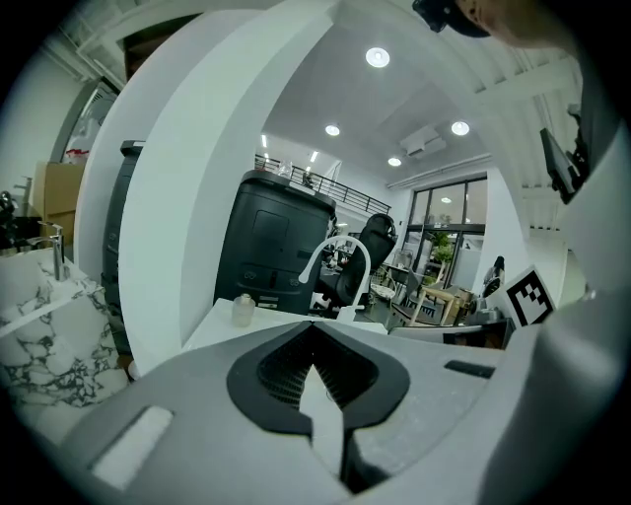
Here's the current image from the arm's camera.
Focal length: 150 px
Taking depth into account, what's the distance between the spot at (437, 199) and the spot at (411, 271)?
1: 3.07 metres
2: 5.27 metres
2
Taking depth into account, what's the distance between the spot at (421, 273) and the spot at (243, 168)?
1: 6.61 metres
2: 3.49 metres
1
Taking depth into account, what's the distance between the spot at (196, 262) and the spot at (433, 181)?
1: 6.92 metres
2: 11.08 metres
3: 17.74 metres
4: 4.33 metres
1
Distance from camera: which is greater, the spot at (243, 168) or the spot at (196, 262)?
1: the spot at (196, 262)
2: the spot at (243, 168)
2
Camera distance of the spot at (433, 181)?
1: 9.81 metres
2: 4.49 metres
2
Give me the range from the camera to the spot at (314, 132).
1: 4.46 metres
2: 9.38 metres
1
